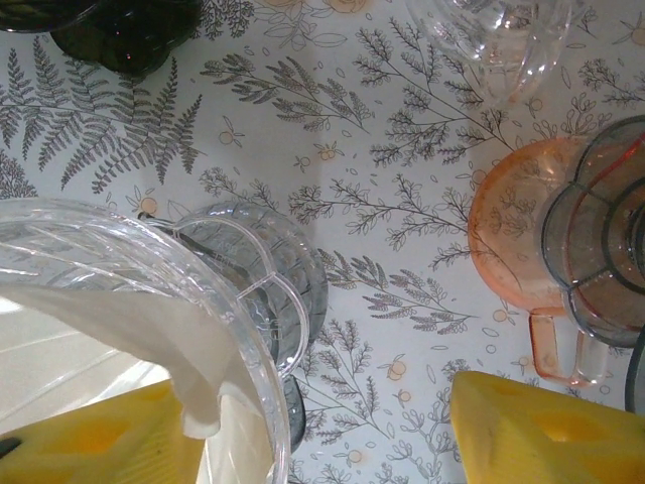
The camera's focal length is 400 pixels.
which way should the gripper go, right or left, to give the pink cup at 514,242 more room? left
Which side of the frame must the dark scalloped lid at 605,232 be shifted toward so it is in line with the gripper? left
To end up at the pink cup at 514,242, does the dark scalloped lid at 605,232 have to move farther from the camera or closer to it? farther
